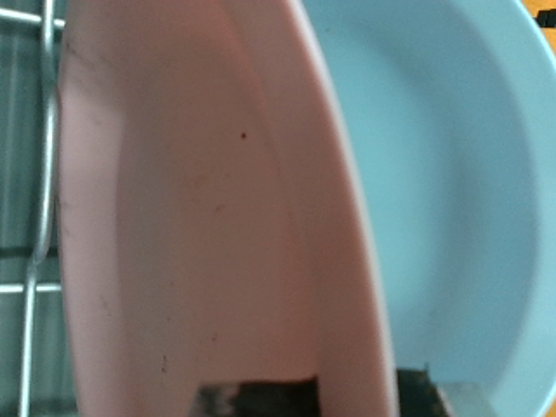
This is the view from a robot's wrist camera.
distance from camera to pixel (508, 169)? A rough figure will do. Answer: 11 centimetres
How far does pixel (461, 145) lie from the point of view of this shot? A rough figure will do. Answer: 13 centimetres
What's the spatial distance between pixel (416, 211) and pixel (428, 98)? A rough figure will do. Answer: 3 centimetres
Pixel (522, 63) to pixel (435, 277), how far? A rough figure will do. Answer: 5 centimetres
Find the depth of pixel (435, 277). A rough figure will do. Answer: 13 centimetres
